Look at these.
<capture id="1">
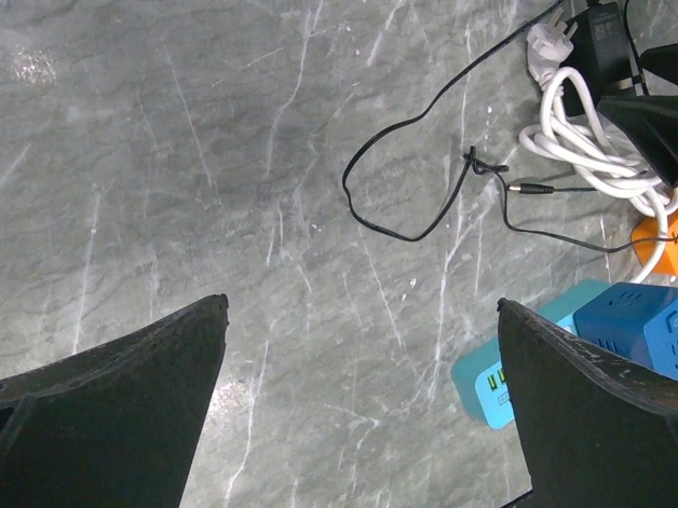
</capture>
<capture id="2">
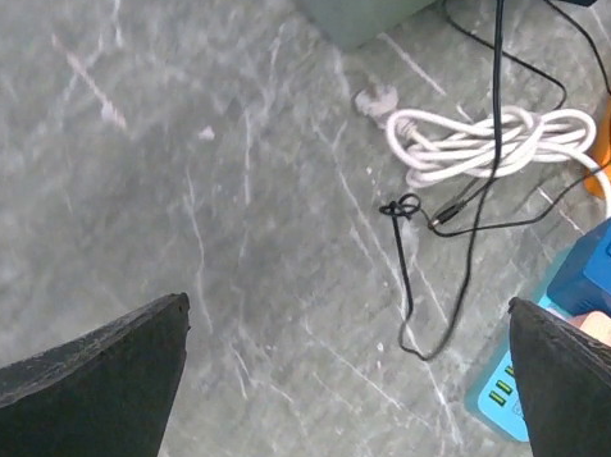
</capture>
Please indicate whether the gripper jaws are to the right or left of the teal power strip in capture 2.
left
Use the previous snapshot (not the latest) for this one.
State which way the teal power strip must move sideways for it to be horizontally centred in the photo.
left
